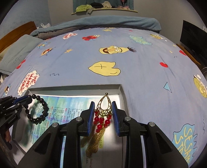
### Please identify which of pixel x=38, y=85 and pixel x=79, y=86 is nearest the camera.
pixel x=79, y=86

### Which is more close to camera, pixel x=110, y=44 or the blue cartoon-print sheet at x=136, y=72?
the blue cartoon-print sheet at x=136, y=72

### From the camera's viewpoint, is pixel x=125, y=79 closer in than pixel x=155, y=98? True or false?
false

